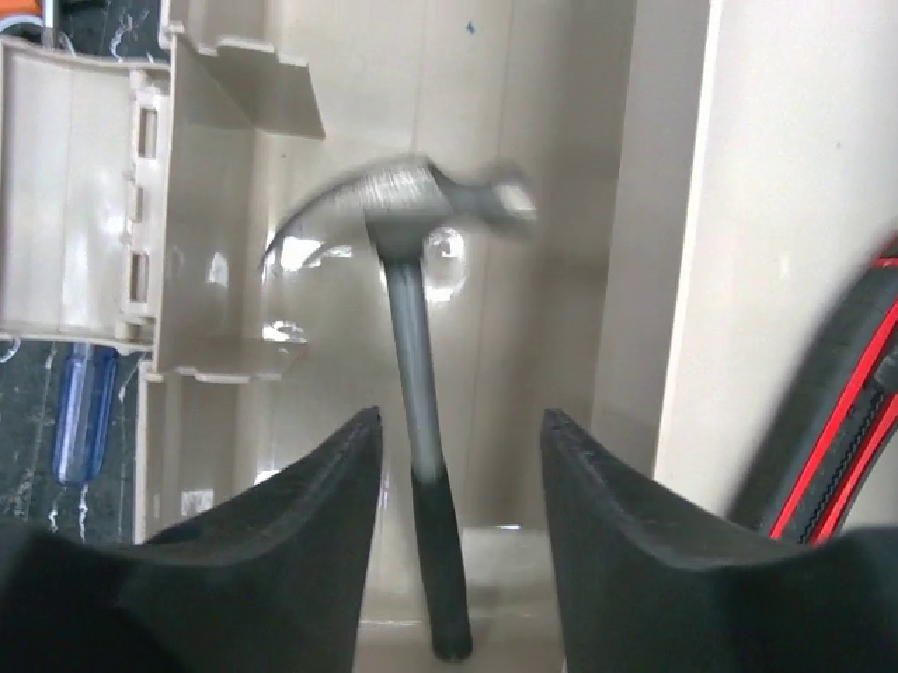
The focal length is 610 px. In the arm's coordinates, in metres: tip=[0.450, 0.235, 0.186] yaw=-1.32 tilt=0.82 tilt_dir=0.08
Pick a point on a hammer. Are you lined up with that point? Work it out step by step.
Hammer: pixel (413, 196)
Spot straight below the gripper: (402, 360)
Offset right in the image ≈ -0.004 m
Offset up in the image ≈ 0.064 m
Image right, in the arm's axes = (cos(yaw), sin(yaw)) = (cos(-1.32), sin(-1.32)) = (0.248, -0.969)
Image up, in the arm's axes = (-sin(yaw), cos(yaw)) = (0.969, 0.248)
Move = offset right · image right + offset up · image up = -0.004 · (0.248, -0.969) + 0.064 · (0.969, 0.248) = (0.061, 0.020) m
Target = tip + move = (0.450, 0.235) + (0.061, 0.020) = (0.511, 0.255) m
Length of the move = √(0.061² + 0.020²) = 0.064 m
Lined up (within 0.02 m)? 0.064 ≥ 0.02, so no
